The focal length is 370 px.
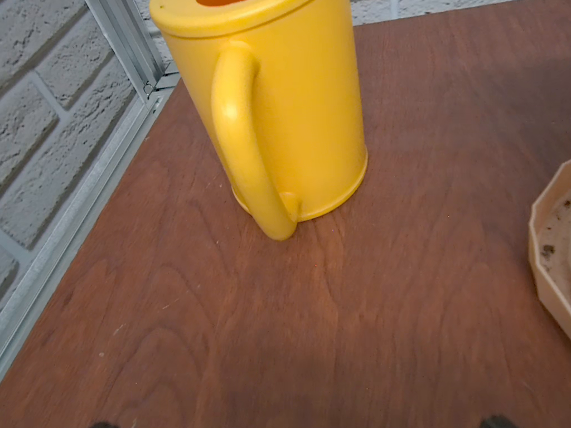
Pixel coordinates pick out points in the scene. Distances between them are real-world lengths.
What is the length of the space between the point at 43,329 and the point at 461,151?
0.282m

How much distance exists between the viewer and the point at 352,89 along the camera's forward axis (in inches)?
7.86

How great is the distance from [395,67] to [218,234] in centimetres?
20.7

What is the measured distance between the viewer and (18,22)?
0.331 meters

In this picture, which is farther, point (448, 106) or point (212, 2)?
point (448, 106)

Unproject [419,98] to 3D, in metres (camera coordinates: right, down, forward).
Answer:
(0.105, -0.083, 0.288)

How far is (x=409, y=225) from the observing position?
0.215 metres

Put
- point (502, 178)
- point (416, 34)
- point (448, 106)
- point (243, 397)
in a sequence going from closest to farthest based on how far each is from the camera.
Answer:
point (243, 397)
point (502, 178)
point (448, 106)
point (416, 34)

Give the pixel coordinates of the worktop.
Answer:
[298, 326]

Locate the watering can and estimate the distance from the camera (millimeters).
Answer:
(308, 95), 179 millimeters

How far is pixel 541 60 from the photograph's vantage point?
281mm

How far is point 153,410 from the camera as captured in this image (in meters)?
0.185

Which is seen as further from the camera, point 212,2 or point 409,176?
point 409,176

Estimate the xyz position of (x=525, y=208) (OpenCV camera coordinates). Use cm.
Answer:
(13.3, -0.2, 20.1)

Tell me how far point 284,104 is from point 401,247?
0.097 meters

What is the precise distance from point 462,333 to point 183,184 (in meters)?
0.215

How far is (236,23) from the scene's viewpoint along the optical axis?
0.504ft

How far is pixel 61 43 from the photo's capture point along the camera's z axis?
37.1cm

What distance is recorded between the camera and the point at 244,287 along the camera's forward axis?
0.217 metres
